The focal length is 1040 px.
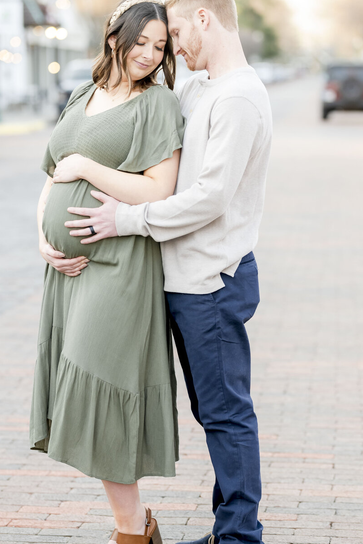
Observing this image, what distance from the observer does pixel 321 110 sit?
34467 mm

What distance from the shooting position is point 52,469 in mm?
4640

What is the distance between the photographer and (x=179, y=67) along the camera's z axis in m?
29.0

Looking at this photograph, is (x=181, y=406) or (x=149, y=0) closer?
(x=149, y=0)

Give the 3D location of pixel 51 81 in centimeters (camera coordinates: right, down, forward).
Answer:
(-736, -1080, 5861)

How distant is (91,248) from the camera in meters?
3.32

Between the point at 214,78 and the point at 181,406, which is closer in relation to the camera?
the point at 214,78

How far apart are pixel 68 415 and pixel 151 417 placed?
0.89ft

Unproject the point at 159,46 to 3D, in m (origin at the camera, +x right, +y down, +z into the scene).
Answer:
(-0.07, -0.72, 3.30)

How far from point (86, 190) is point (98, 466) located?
892 mm

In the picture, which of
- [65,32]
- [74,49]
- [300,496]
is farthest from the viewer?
[74,49]

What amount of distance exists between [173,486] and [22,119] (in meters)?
32.5

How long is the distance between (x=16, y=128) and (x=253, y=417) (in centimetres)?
2812

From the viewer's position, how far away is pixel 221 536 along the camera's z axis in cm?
346

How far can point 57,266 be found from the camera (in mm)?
3380

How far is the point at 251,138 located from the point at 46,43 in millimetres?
53940

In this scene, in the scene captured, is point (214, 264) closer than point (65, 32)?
Yes

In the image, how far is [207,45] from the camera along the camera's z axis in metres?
3.27

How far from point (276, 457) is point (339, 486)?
45 centimetres

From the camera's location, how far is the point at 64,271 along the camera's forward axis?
133 inches

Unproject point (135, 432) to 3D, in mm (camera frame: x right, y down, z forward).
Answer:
(-146, 513, 3334)

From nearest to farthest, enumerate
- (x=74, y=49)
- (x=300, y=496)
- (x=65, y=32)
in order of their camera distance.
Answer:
1. (x=300, y=496)
2. (x=65, y=32)
3. (x=74, y=49)

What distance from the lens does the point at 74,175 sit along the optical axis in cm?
331
